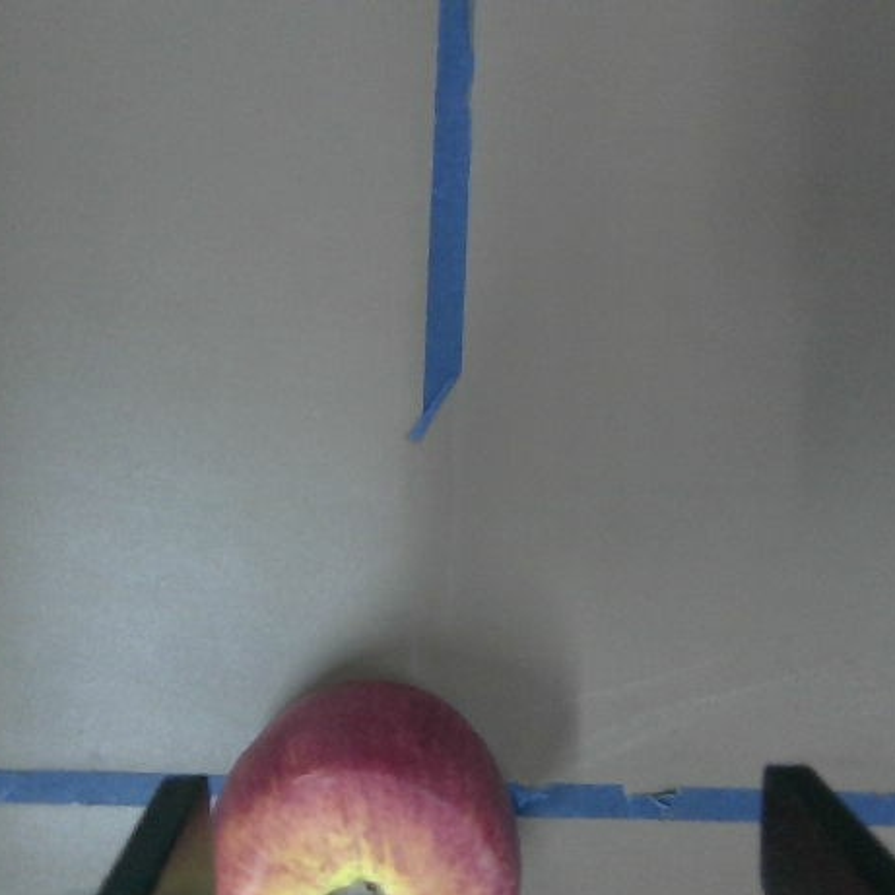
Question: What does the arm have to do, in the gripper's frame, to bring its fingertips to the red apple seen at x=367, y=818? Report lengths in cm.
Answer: left 2.2 centimetres, down 2.2 centimetres, forward 3.2 centimetres

